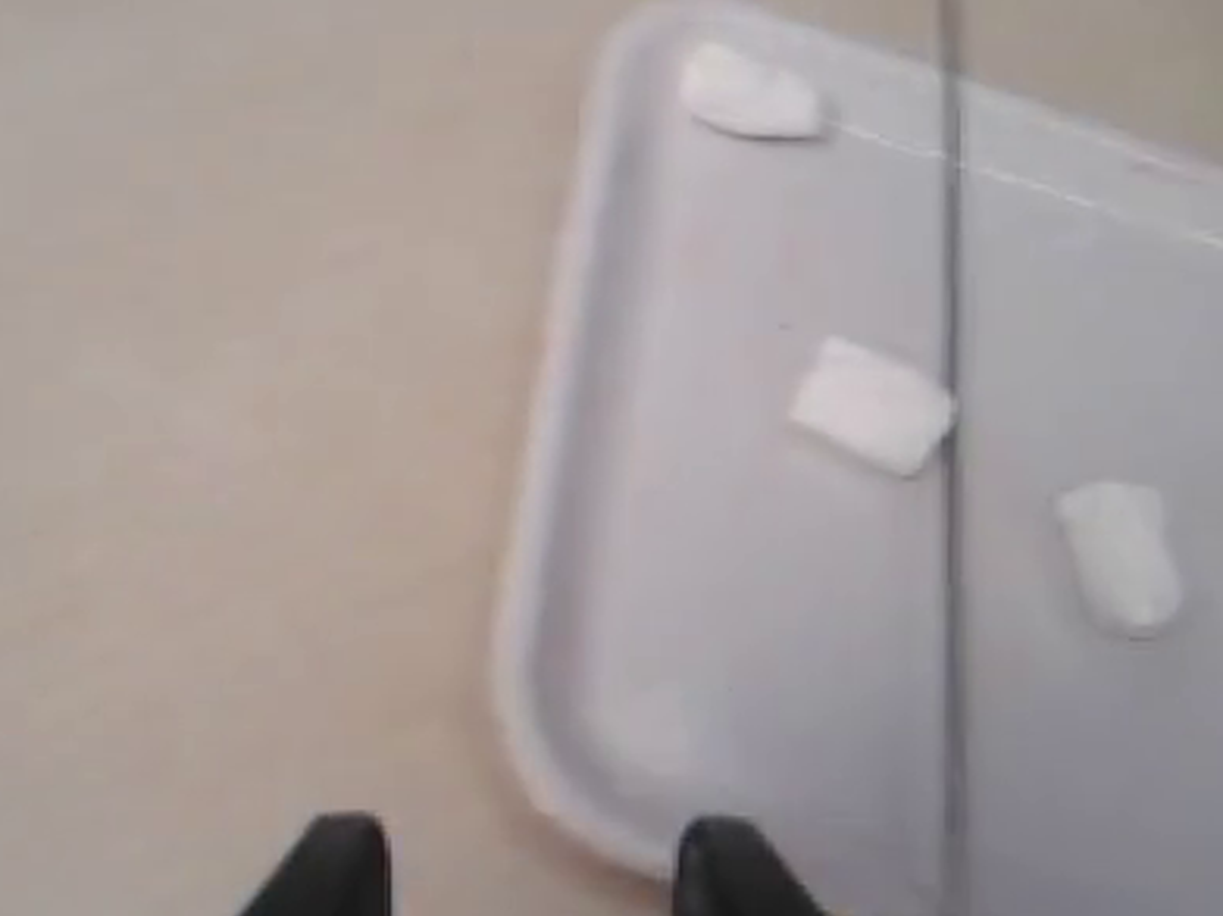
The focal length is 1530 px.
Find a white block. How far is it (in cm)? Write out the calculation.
Position in the image: (874, 404)
Endpoints: (810, 371), (936, 440)
Size in pixels = sqrt((936 - 810)^2 + (440 - 371)^2) = 144 px
Real size: about 2.8 cm
Depth = focal length * real size / size in pixels = 1530 * 2.8 / 144 = 29.8 cm
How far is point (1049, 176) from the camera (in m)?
0.344
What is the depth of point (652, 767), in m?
0.257
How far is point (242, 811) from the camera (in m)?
0.238
